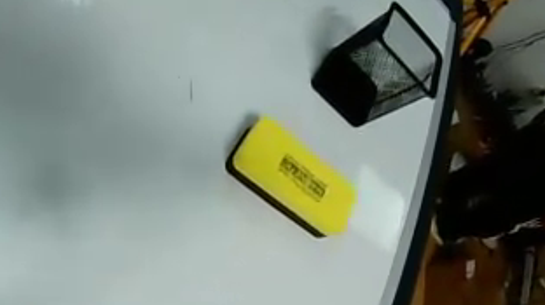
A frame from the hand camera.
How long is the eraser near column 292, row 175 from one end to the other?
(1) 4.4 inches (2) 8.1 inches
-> 1
